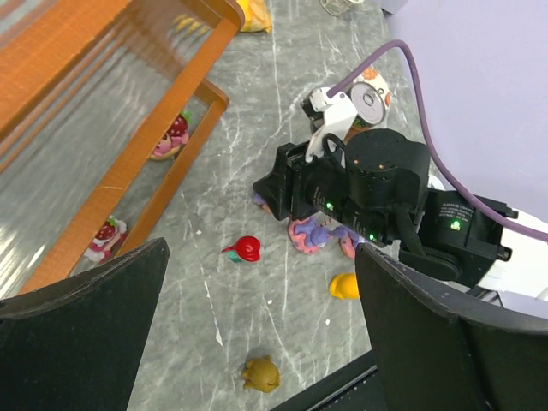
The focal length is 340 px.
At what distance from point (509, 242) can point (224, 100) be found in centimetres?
38.3

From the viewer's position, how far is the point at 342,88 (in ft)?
1.178

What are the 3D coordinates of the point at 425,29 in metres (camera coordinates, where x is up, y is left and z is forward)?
(0.423, -0.363, 0.787)

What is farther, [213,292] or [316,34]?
[316,34]

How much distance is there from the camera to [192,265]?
441mm

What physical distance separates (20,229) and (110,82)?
0.215 meters

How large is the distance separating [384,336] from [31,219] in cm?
39.5

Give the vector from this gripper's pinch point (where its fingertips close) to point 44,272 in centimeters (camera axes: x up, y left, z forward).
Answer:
(-2.8, 15.3, 8.1)

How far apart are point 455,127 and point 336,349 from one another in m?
0.577

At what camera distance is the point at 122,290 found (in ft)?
0.353

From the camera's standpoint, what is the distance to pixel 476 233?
295 mm

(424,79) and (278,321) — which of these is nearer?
(278,321)

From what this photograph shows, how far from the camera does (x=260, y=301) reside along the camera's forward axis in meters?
0.476

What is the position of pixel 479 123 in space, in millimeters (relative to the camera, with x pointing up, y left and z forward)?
(183, -452, 725)

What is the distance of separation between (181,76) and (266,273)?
11.45 inches

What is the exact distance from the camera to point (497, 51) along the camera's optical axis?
675mm

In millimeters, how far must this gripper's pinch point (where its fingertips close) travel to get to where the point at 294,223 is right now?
367

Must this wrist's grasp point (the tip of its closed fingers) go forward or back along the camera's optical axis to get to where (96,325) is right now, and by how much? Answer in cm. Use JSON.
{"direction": "back", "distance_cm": 5.8}

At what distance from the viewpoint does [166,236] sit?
1.419 ft

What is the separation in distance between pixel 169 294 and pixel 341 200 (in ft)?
0.790

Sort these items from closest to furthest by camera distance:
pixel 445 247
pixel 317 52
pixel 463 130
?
pixel 445 247 < pixel 317 52 < pixel 463 130

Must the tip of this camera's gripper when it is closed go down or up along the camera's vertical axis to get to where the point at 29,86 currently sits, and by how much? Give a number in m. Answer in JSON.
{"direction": "up", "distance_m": 0.066}

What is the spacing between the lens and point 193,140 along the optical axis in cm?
45.3

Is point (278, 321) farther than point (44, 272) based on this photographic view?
Yes

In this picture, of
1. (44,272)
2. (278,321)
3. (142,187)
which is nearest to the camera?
(44,272)

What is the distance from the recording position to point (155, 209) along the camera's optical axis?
1.347 feet

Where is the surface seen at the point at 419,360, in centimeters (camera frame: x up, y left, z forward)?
(-3.8, -3.6, 8.2)
